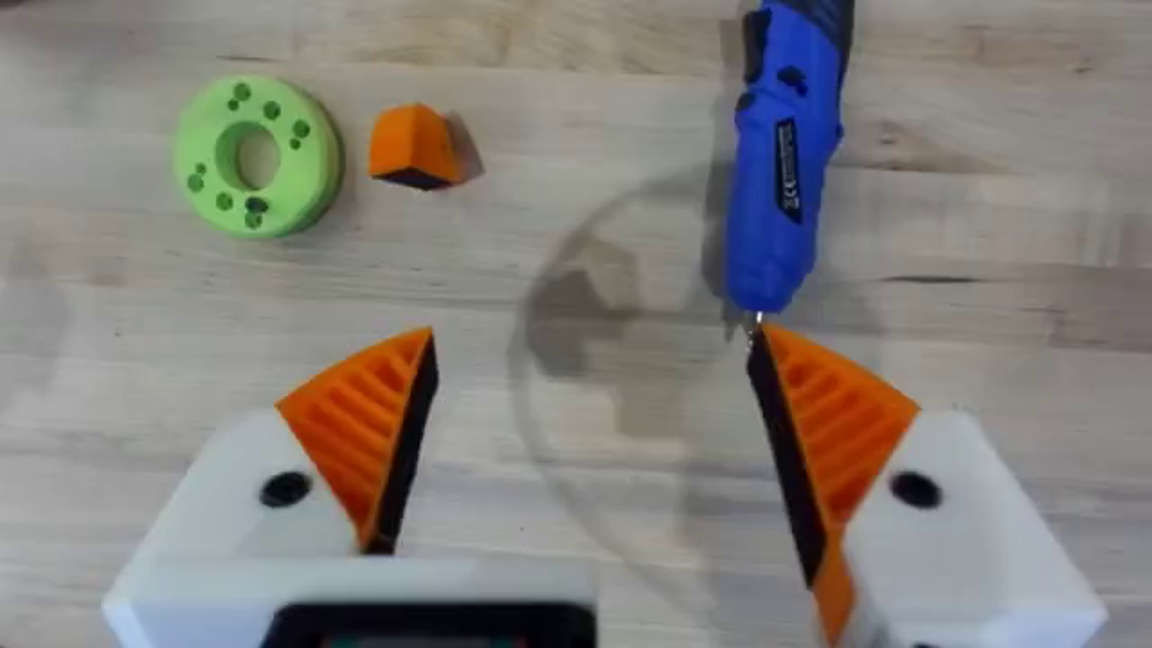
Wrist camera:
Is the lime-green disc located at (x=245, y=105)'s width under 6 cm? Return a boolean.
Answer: False
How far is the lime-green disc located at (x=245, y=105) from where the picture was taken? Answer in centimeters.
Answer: About 35.9 cm
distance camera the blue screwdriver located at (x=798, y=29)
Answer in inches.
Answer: About 12.6 in
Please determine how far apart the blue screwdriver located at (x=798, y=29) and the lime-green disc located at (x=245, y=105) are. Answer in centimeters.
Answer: About 29.2 cm
